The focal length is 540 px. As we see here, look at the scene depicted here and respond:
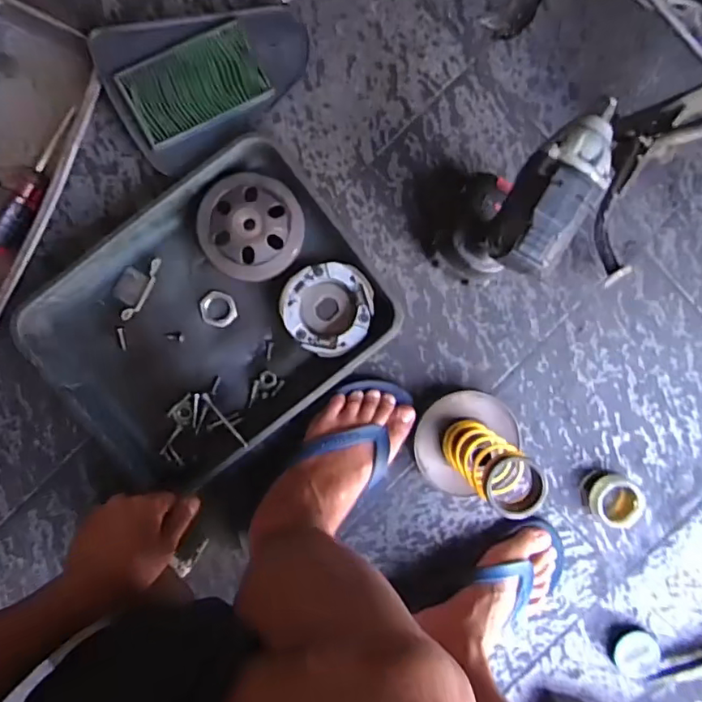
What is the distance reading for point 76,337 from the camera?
618mm

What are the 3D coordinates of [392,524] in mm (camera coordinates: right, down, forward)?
(52, 216, 675)

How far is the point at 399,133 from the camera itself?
0.637 meters

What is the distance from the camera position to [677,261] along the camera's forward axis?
0.672 metres

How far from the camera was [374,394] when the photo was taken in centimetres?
63.7

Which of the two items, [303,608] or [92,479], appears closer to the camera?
[303,608]

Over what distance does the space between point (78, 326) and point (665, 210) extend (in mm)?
711

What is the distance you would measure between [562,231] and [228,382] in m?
0.399

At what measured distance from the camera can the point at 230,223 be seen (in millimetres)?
595

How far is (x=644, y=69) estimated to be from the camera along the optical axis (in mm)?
656

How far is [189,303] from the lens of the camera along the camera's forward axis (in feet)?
2.080

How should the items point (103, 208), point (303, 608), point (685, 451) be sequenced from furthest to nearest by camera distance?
point (685, 451) → point (103, 208) → point (303, 608)

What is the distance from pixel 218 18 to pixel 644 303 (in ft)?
1.953

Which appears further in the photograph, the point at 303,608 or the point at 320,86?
the point at 320,86

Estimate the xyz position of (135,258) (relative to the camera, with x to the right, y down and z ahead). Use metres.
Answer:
(-0.242, -0.103, 0.612)

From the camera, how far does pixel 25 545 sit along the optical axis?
65.0 cm

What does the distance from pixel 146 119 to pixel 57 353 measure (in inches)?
10.78

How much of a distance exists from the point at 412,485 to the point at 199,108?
19.61 inches

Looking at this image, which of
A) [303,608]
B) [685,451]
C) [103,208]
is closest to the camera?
[303,608]

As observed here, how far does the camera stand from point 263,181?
59.7 cm

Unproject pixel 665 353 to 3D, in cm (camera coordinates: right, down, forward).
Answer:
(39.2, 0.4, 67.8)

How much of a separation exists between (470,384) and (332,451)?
0.626 feet
